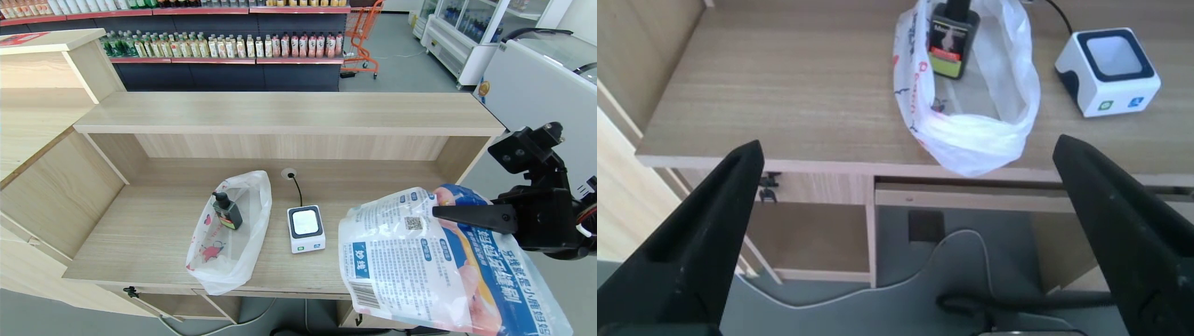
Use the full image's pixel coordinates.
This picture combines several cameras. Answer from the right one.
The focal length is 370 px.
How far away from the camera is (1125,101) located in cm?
52.0

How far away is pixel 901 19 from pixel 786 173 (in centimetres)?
30.7

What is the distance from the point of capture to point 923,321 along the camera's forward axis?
39.77 inches

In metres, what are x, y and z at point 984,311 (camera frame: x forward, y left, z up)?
(1.033, -0.232, -0.383)

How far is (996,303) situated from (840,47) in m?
0.80

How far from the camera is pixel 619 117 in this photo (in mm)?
474

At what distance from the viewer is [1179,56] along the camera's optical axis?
24.37 inches

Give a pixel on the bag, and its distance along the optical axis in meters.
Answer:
(970,125), 0.412 meters

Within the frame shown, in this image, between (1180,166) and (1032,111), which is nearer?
(1032,111)

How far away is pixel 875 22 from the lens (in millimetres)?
630

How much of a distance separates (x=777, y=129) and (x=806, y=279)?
2.203 ft

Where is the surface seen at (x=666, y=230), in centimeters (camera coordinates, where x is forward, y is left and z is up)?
(8.4, 5.3, -1.4)

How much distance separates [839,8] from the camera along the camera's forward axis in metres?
0.65

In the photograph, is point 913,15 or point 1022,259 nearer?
point 913,15

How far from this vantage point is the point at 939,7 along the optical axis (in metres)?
0.50

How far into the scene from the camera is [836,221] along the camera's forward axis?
1036 mm

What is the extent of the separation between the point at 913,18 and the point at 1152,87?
322 millimetres

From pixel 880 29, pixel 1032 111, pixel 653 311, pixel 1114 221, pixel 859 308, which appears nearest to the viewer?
pixel 653 311
